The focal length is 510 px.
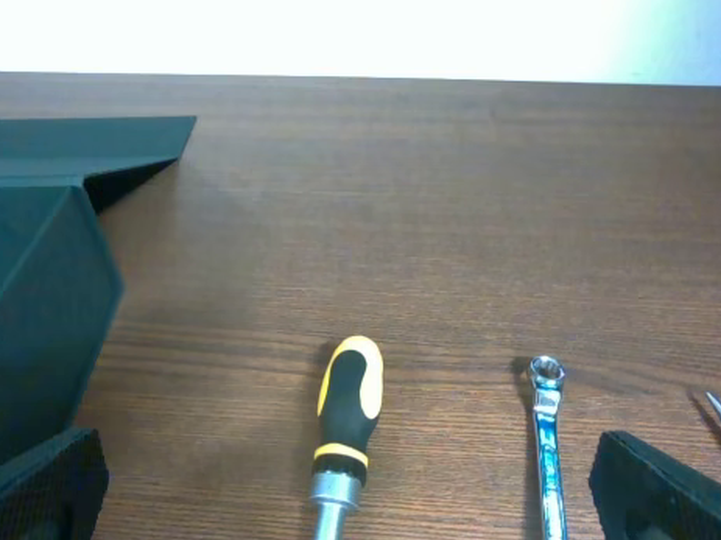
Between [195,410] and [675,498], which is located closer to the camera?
[675,498]

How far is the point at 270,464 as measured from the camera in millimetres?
241

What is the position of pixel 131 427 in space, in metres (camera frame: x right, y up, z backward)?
(-0.116, -0.080, -0.253)

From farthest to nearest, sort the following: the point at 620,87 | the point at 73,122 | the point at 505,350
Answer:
the point at 620,87
the point at 73,122
the point at 505,350

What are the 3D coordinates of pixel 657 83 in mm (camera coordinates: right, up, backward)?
(342, 215, -586)

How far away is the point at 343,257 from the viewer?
353mm

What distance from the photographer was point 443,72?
1.922ft

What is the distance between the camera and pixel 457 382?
27.8cm

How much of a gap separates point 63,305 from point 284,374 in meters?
0.120

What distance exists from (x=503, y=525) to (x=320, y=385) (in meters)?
0.111

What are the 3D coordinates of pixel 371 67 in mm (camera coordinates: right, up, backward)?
(13, 234, -584)

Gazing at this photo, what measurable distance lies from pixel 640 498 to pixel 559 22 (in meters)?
0.581

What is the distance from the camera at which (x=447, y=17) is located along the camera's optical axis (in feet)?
1.795

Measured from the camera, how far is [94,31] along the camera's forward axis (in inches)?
22.02

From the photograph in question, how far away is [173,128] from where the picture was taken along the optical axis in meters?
0.487

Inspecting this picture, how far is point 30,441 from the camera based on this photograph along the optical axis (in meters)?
0.223

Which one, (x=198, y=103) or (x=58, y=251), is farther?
(x=198, y=103)

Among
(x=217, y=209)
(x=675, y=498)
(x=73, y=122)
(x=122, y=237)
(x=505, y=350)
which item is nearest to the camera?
(x=675, y=498)

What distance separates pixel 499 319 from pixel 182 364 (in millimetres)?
189

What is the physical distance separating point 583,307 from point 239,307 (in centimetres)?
21.7

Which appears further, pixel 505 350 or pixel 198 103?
pixel 198 103

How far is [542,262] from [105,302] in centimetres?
28.6

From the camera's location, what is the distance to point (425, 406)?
10.48 inches
